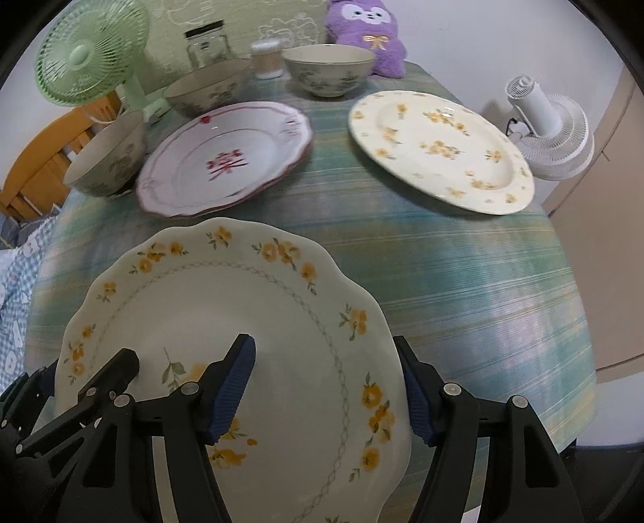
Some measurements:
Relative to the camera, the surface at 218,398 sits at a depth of 7.2 centimeters.
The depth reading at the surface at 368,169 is 21.3 centimeters.
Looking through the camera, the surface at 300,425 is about 10.6 centimeters away.
